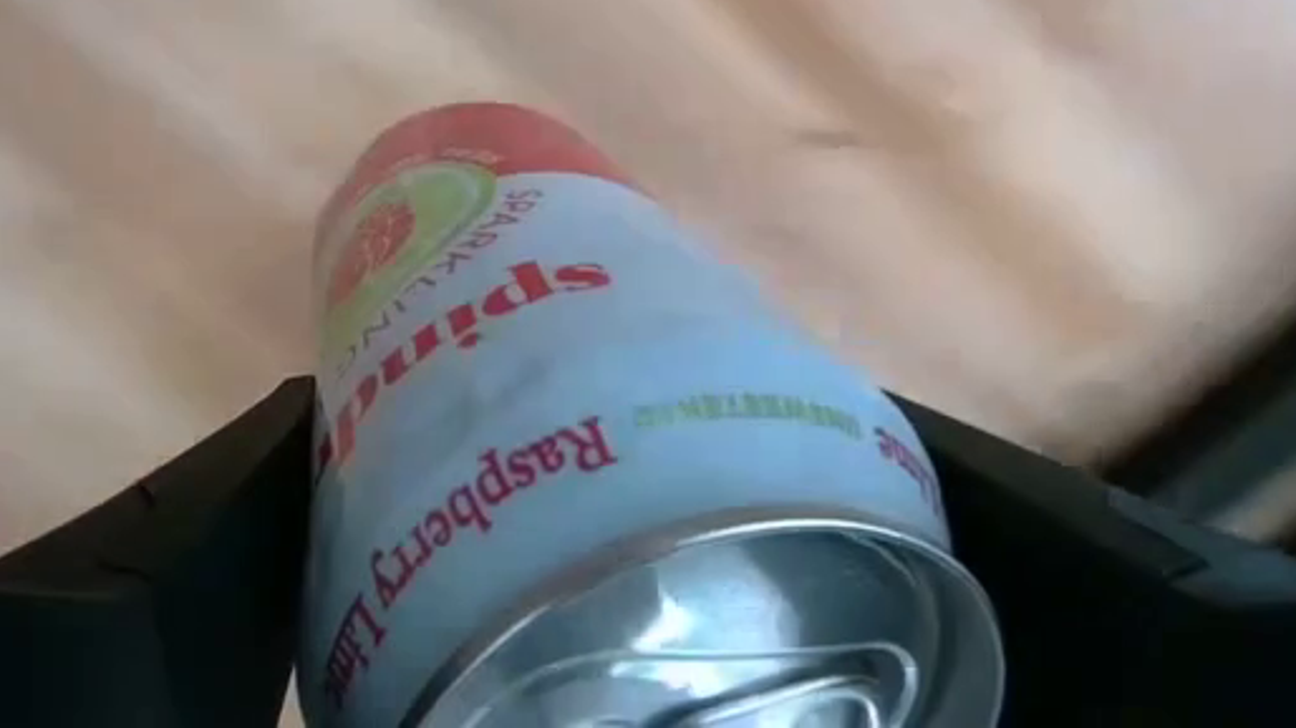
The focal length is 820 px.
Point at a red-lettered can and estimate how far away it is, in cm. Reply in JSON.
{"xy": [631, 530], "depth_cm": 6.1}
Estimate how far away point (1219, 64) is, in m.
0.188
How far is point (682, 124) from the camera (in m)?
0.190
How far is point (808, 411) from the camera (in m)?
0.070
